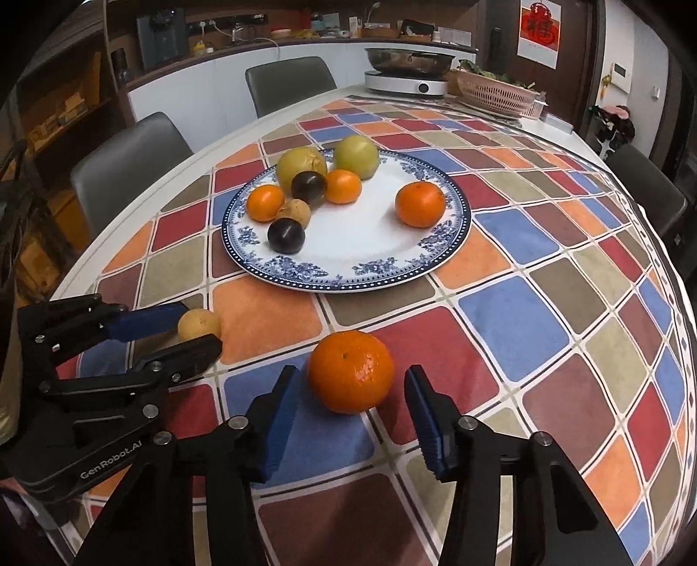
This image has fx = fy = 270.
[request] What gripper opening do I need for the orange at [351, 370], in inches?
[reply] ~1.5 in.
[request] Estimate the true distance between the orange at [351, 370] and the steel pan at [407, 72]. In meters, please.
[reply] ~0.762 m.
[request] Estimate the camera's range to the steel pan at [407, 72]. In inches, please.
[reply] ~20.1 in.
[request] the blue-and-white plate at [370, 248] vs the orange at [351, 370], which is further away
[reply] The blue-and-white plate.
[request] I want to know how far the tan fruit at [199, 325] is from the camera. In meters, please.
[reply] ~0.136 m.
